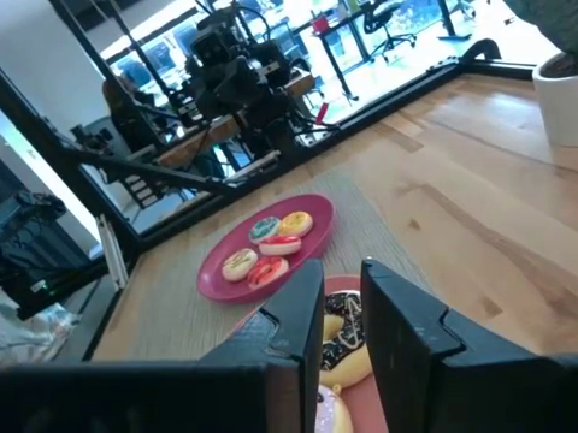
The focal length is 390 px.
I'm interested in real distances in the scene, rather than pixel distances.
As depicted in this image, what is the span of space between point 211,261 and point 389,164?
0.286 meters

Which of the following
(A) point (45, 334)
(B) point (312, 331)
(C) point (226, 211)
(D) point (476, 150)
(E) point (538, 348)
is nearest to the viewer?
(B) point (312, 331)

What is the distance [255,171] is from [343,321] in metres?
0.532

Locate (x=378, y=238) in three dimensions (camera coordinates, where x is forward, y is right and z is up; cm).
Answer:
(42.2, 9.8, -2.4)

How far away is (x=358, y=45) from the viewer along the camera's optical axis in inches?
172.55

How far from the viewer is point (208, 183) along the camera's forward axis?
77.3 centimetres

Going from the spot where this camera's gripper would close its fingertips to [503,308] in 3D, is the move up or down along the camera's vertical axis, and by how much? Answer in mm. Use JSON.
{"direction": "down", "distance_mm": 48}

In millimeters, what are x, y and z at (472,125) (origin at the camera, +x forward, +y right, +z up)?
(528, 254, 126)

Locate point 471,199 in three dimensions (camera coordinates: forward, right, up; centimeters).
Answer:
(39.6, 18.9, 1.8)

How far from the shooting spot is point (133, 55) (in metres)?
3.234

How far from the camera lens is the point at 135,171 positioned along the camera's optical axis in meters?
0.762

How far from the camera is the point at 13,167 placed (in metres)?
3.376

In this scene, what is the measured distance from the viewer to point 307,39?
434.9 cm

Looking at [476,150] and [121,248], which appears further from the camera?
[121,248]

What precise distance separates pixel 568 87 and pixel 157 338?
51.9 centimetres

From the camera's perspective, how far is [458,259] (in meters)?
0.336

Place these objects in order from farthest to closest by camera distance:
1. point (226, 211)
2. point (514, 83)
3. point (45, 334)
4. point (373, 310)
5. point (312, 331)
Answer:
point (45, 334), point (226, 211), point (514, 83), point (373, 310), point (312, 331)

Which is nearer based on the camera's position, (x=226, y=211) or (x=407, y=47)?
(x=226, y=211)

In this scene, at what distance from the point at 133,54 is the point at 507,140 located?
339.3 cm

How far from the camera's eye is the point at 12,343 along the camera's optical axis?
2.640 meters

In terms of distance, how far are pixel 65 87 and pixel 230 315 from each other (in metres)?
3.681

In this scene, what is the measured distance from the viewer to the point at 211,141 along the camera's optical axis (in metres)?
1.960

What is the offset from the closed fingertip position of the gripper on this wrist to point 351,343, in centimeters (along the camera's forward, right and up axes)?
(16.5, 2.7, -7.0)

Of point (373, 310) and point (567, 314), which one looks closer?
point (373, 310)

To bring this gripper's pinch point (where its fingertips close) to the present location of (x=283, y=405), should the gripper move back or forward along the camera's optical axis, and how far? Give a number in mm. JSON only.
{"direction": "back", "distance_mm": 68}

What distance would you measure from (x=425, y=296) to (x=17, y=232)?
957mm

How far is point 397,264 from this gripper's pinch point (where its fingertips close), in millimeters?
278
